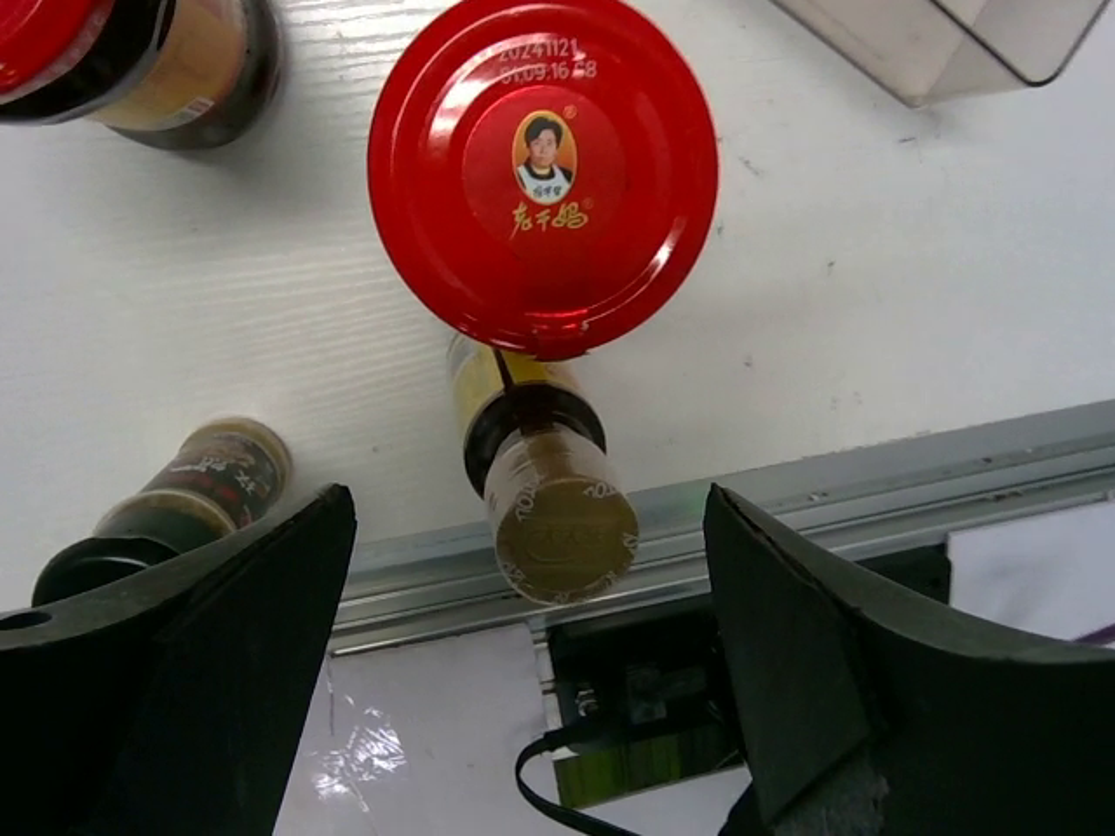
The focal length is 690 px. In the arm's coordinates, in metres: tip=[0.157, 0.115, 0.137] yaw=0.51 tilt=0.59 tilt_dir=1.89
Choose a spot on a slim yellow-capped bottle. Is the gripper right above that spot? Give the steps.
Slim yellow-capped bottle: at (561, 516)
Spot straight below the gripper: (529, 504)
Gap right in the picture ≈ 0.004 m
Gap up in the picture ≈ 0.007 m
Picture right, in the arm's axes = (cos(yaw), sin(yaw)) = (cos(0.51), sin(0.51)) = (0.873, 0.488)
Picture up, in the arm's axes = (-sin(yaw), cos(yaw)) = (-0.488, 0.873)
Move = gap right · picture right + gap up · picture up = 0.004 · (0.873, 0.488) + 0.007 · (-0.488, 0.873) = (0.000, 0.008) m
New position = tip + move = (0.157, 0.115) + (0.000, 0.008) = (0.157, 0.123) m
Distance to move = √(0.000² + 0.008²) = 0.008 m
Lined up (within 0.02 m)? 0.008 < 0.02, so yes
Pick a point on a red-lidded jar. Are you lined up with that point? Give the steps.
Red-lidded jar: at (542, 175)
Spot straight below the gripper: (529, 504)
Gap right in the picture ≈ 0.002 m
Gap up in the picture ≈ 0.067 m
Picture right, in the arm's axes = (cos(yaw), sin(yaw)) = (cos(0.51), sin(0.51)) = (0.873, 0.488)
Picture up, in the arm's axes = (-sin(yaw), cos(yaw)) = (-0.488, 0.873)
Move = gap right · picture right + gap up · picture up = 0.002 · (0.873, 0.488) + 0.067 · (-0.488, 0.873) = (-0.031, 0.059) m
New position = tip + move = (0.157, 0.115) + (-0.031, 0.059) = (0.126, 0.174) m
Distance to move = √((-0.031)² + 0.059²) = 0.067 m
Lined up (within 0.02 m)? 0.067 ≥ 0.02, so no
